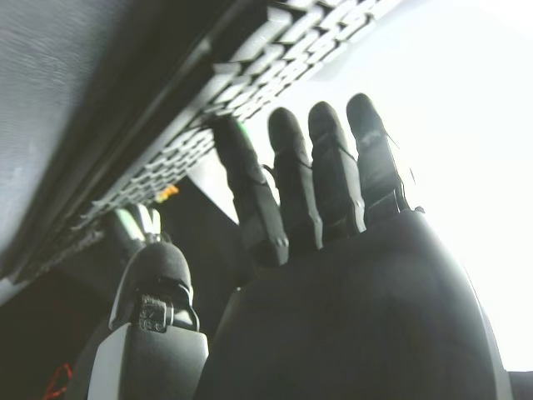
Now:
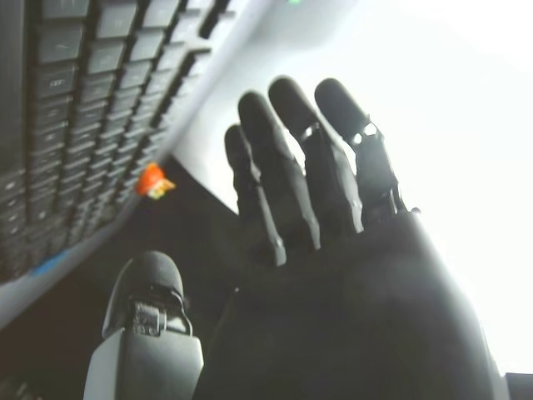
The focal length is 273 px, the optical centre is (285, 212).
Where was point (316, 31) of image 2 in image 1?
[324, 68]
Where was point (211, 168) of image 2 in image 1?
[212, 177]
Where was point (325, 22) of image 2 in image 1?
[333, 62]
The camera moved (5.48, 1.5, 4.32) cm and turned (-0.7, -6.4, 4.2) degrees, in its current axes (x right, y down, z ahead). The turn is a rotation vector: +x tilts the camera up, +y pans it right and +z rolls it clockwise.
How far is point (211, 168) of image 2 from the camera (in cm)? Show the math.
Match in image 1: (212, 177)
Lens distortion: small
With the camera's turn undone = (212, 177) rotated by (0.7, 6.4, -4.2) degrees = (241, 179)
Shift in x = 241 - 211 = 30 px
Pixels from centre = 241 - 285 = -44 px
Depth = (focal length · move right - pixels from centre · move ahead) / shift = (273 · 5.48 - (-44) · 4.32) / 30 = (1496.04 - (-190.08)) / 30 = 1686.12 / 30 = 56.2 cm
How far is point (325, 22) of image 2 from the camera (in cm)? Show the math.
Match in image 1: (333, 62)
Lens distortion: small
With the camera's turn undone = (333, 62) rotated by (0.7, 6.4, -4.2) degrees = (354, 50)
Shift in x = 354 - 325 = 29 px
Pixels from centre = 354 - 285 = 69 px
Depth = (focal length · move right - pixels from centre · move ahead) / shift = (273 · 5.48 - 69 · 4.32) / 29 = (1496.04 - 298.08) / 29 = 1197.96 / 29 = 41.3 cm
